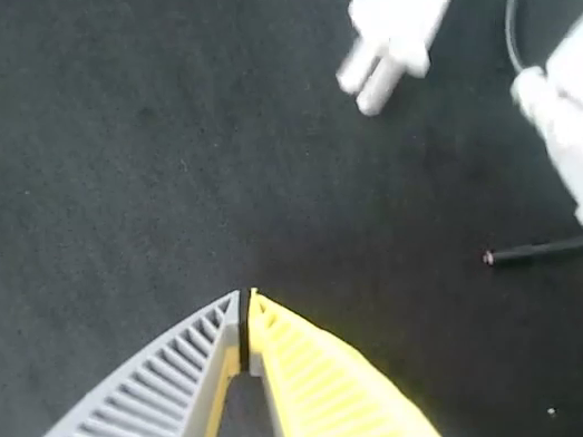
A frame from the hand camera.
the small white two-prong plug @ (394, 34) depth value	0.12 metres
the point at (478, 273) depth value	0.13 metres
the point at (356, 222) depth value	0.13 metres
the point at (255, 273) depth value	0.13 metres
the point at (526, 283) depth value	0.13 metres
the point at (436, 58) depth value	0.14 metres
